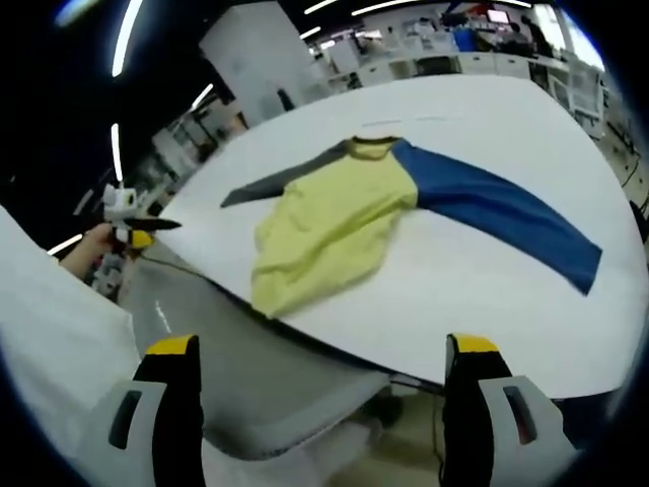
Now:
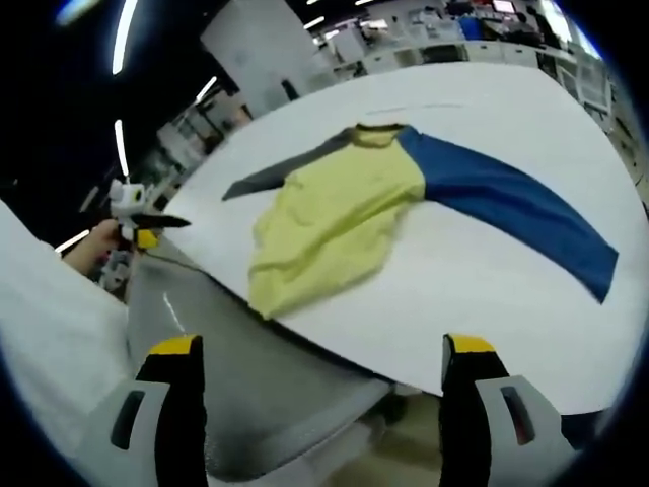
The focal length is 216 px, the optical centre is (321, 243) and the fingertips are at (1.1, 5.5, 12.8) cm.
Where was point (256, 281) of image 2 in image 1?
[258, 283]
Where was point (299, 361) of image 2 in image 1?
[301, 358]
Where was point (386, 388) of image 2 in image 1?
[386, 379]
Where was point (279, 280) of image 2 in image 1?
[282, 282]
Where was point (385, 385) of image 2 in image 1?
[386, 376]
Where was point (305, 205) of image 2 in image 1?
[305, 212]
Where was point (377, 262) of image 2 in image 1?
[374, 264]
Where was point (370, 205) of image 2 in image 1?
[366, 212]
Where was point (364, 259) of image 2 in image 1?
[362, 260]
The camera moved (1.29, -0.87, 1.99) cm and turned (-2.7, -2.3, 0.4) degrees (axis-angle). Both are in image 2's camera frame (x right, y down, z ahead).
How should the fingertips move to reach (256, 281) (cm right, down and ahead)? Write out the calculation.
In image 1: (258, 283)
Lens distortion: small
Without the rotation = (258, 283) rotated by (2.7, 2.3, -0.4) degrees = (268, 273)
Shift in x = 268 - 256 = 12 px
Pixels from centre = 268 - 321 = -53 px
Depth = (focal length * move right - pixels from centre * move ahead) / shift = (216 * 1.29 - (-53) * 1.99) / 12 = (278.64 - (-105.47)) / 12 = 384.11 / 12 = 32.0 cm
Right of the camera ~ -10.1 cm
Down from the camera ~ 5.9 cm
Offset = (right, down, depth) - fingertips = (-10.1, 5.9, 32.0) - (1.1, 5.5, 12.8) = (-11.2, 0.4, 19.2) cm
Would the fingertips close on that exact spot? no
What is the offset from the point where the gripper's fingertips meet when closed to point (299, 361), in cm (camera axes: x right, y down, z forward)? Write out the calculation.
In image 1: (301, 358)
Lens distortion: too large to triangulate
Estimated depth ~ 22.4 cm
Right of the camera ~ -2.5 cm
Down from the camera ~ 13.8 cm
Offset = (right, down, depth) - fingertips = (-2.5, 13.8, 22.4) - (1.1, 5.5, 12.8) = (-3.6, 8.3, 9.6) cm
Would the fingertips close on that exact spot? no
